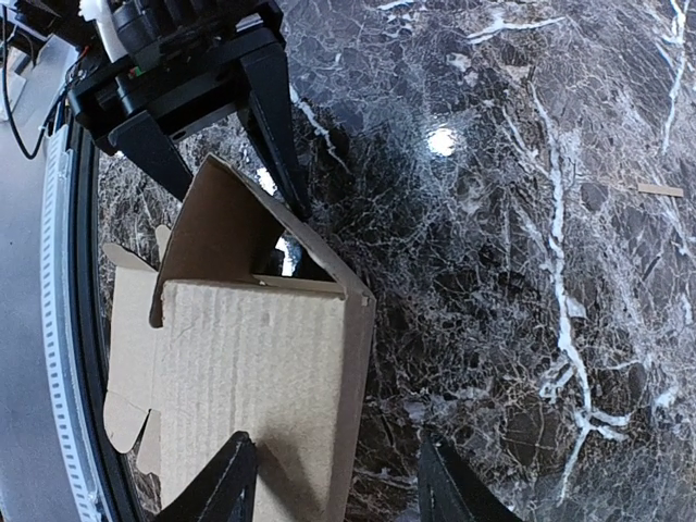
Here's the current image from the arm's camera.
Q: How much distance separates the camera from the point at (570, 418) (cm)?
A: Approximately 15.0 centimetres.
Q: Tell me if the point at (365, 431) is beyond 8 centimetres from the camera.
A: yes
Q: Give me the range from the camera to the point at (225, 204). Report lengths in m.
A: Depth: 0.129 metres.
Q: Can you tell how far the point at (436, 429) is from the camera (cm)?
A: 17.4 centimetres from the camera.
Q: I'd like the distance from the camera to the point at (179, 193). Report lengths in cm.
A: About 14.1 centimetres.
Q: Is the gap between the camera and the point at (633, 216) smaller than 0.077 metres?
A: no
